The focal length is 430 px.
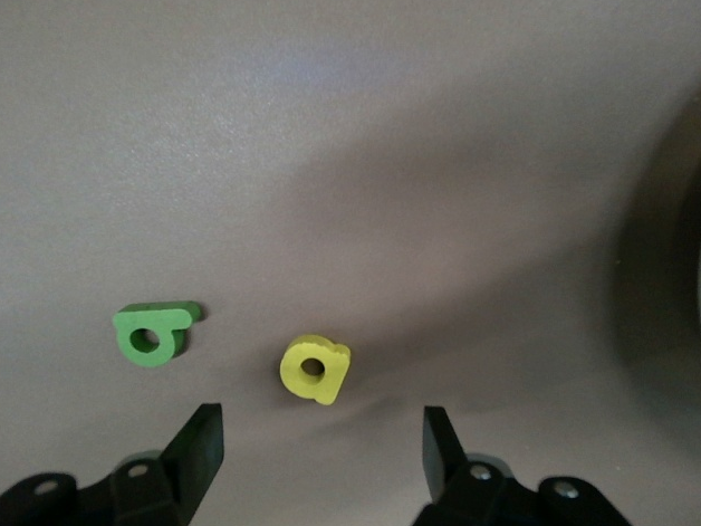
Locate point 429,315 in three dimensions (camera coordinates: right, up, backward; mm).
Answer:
(30, -20, -166)

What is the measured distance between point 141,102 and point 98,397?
12.6 cm

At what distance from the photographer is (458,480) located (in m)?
0.106

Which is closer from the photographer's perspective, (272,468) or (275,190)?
(275,190)

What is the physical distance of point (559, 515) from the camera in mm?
93

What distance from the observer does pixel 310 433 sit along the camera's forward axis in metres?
0.184

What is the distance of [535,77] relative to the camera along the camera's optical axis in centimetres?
14.2

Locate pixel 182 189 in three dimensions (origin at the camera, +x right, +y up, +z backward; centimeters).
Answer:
(-6.3, 2.7, -16.2)

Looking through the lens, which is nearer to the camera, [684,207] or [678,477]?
[684,207]

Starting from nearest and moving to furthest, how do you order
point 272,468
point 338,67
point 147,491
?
point 147,491, point 338,67, point 272,468

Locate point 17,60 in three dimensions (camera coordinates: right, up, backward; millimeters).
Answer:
(-119, 72, -155)

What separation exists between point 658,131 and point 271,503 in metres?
0.214

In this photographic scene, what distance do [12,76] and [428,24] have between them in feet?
0.486

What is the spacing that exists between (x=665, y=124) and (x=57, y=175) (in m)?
0.218

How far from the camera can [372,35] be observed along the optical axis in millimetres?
143

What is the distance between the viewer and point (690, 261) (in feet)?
0.498

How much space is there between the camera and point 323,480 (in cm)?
19.0

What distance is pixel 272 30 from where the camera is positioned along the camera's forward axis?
0.476 ft

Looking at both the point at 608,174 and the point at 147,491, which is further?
the point at 608,174

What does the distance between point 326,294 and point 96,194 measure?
0.096 m

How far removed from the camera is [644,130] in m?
0.143

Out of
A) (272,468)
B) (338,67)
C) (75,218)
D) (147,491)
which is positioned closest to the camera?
(147,491)

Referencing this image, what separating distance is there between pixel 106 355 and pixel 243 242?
80 millimetres
